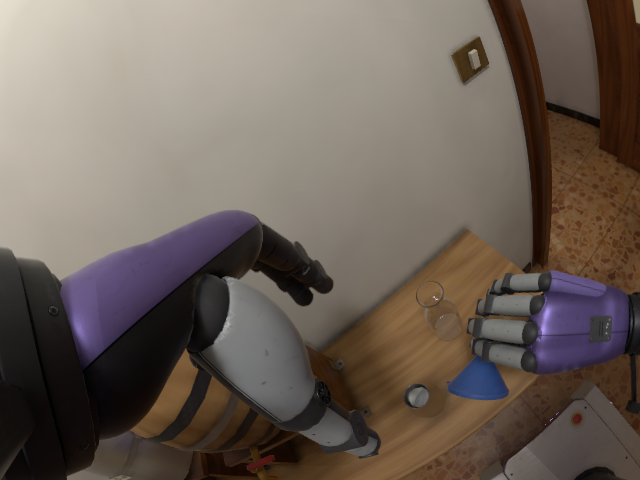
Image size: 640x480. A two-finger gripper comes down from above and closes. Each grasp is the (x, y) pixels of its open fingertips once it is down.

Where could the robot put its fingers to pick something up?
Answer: [[423, 316], [449, 295]]

